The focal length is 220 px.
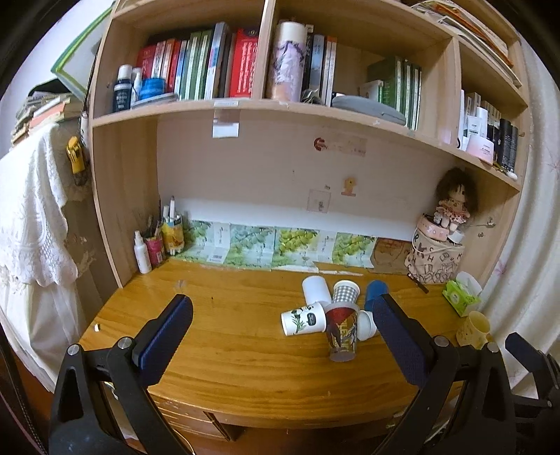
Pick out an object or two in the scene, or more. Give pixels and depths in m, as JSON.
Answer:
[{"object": "white leaf-print cup", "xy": [303, 319], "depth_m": 0.416}, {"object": "colourful printed cup", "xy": [342, 333], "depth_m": 0.377}]

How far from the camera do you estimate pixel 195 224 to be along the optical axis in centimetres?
70.5

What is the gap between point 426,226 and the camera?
1.991 ft

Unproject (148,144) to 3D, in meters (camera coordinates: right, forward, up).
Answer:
(-0.405, 0.528, 0.275)

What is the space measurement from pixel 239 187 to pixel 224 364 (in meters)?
0.496

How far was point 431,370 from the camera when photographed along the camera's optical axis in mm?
51

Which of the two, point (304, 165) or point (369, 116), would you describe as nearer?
point (369, 116)

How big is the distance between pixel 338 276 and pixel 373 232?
202 millimetres

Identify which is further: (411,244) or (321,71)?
(411,244)

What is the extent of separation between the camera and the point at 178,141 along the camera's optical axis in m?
0.581

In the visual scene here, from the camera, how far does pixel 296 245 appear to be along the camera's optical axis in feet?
2.396

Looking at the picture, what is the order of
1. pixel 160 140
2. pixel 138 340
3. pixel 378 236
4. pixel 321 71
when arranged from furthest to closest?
pixel 378 236 → pixel 160 140 → pixel 321 71 → pixel 138 340

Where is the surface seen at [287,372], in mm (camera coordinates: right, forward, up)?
(14, 351, -264)

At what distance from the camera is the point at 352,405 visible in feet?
0.928

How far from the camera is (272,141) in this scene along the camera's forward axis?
0.587m

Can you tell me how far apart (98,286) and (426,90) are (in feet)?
3.344

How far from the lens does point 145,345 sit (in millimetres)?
63

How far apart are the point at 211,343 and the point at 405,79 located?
751mm
